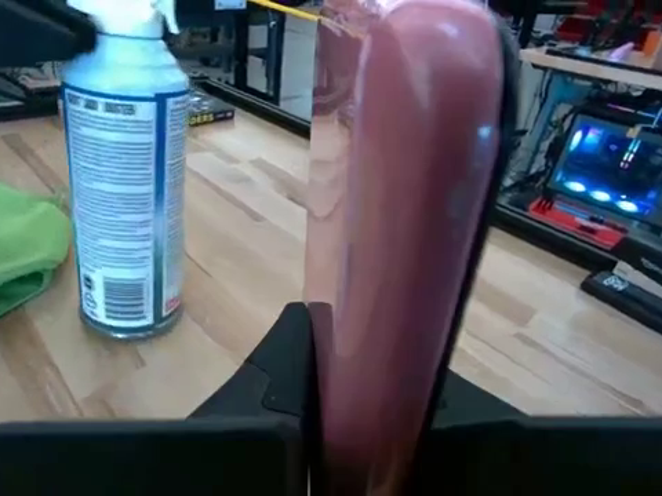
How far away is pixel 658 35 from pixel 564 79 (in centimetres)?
41.0

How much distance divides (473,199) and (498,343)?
31.5 cm

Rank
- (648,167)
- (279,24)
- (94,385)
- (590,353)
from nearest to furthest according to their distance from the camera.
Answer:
(94,385)
(590,353)
(648,167)
(279,24)

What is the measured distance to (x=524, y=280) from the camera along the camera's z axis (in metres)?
0.407

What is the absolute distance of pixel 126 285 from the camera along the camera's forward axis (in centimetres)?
25.0

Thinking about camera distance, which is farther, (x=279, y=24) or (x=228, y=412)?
(x=279, y=24)

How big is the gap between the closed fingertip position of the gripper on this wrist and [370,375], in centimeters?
5.8

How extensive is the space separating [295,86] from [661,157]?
2.650 metres

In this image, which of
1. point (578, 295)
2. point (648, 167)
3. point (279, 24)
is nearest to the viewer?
point (578, 295)

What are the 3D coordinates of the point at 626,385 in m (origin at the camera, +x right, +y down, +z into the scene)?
(0.195, 0.091, 0.315)

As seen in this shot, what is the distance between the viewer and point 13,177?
0.450 m

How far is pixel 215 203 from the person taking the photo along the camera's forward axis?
45.6 centimetres

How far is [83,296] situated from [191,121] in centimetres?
42.3

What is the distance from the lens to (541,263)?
43.2 cm

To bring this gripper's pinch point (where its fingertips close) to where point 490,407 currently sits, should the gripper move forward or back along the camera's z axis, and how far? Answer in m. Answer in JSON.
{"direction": "back", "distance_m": 0.046}

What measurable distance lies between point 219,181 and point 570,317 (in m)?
0.362

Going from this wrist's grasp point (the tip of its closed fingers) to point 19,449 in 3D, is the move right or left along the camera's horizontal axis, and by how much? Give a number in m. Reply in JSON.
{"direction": "left", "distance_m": 0.024}

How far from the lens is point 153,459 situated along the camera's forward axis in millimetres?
34

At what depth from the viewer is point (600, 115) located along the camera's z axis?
7.445ft

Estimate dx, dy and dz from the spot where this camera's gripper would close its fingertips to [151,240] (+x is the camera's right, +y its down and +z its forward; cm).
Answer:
(-9.9, -2.3, 13.0)

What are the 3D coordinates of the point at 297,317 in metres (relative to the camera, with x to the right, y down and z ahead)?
(-0.007, 0.014, 0.093)

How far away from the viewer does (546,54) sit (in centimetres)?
232.7

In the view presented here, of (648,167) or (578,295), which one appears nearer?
(578,295)

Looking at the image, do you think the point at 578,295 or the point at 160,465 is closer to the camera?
the point at 160,465

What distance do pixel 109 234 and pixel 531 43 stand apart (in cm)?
289.1

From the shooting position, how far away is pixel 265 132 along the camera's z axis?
647 mm

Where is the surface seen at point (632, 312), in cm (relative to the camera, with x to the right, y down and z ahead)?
(23.6, 5.1, 37.6)
